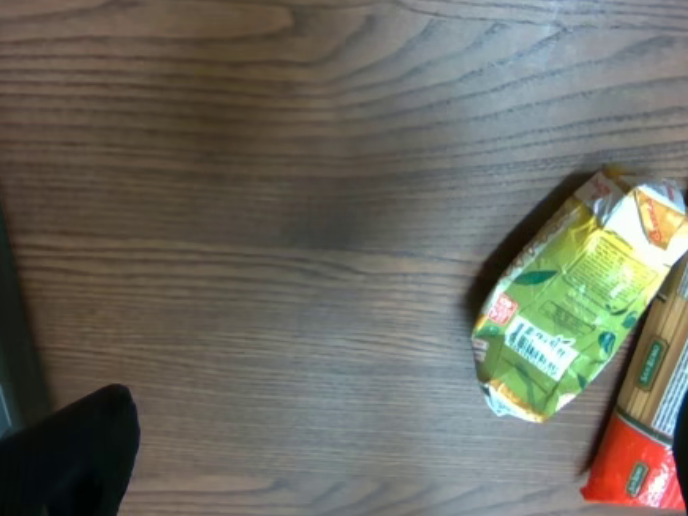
To bring the tool in line with the green packet, nudge it right.
The distance from the camera to the green packet is ten inches.
